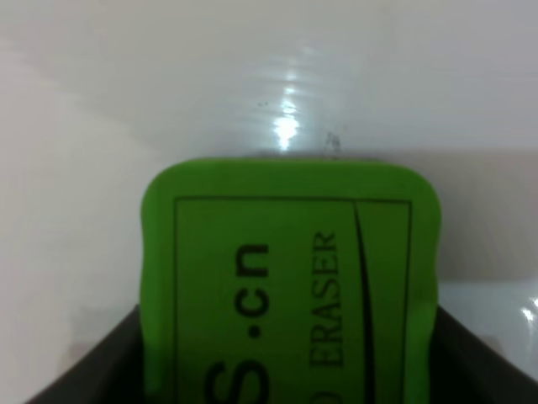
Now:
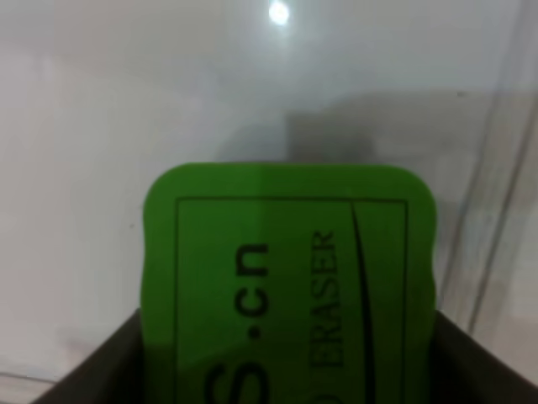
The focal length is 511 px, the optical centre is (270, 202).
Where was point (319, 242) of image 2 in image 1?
moved
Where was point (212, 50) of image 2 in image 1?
out of view
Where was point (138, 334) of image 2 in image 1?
on the gripper
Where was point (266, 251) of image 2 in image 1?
moved
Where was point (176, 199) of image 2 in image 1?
moved
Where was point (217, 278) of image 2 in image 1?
moved
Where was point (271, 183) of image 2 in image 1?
moved
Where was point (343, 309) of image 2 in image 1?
moved
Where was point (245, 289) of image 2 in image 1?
moved
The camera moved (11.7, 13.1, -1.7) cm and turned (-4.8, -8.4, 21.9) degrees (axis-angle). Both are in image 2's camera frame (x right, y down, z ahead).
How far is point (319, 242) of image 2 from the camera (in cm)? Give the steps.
In image 1: it moved, so can't triangulate
Estimated depth ≈ 9.4 cm
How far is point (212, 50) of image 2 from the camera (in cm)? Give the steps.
In image 1: out of view, so can't triangulate
Estimated depth ≈ 14.2 cm
